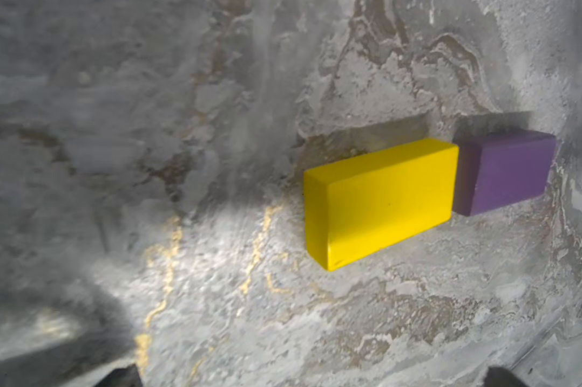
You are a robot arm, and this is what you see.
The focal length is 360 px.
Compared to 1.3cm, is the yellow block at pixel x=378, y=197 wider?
Yes
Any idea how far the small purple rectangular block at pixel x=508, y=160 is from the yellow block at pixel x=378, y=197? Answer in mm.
74mm
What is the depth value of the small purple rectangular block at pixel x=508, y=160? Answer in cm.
15.6cm
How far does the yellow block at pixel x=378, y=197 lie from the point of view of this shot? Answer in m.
0.120m
